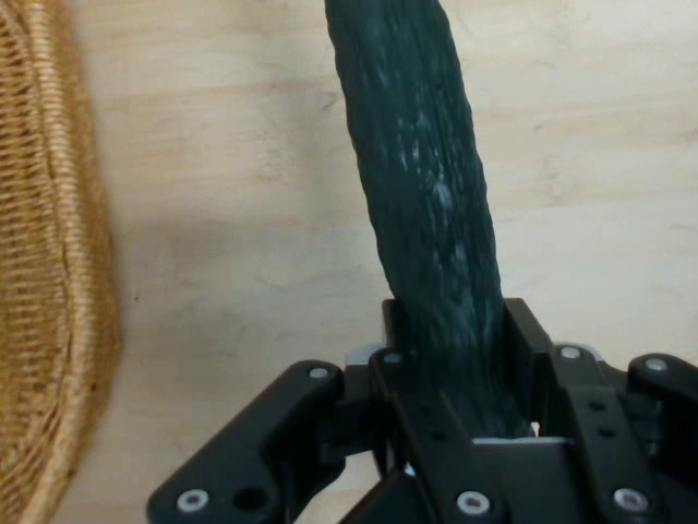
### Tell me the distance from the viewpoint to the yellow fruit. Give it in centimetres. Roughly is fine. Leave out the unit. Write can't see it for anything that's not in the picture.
can't see it

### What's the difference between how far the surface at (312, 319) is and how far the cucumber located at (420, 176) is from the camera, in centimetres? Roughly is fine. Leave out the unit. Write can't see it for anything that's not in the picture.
14

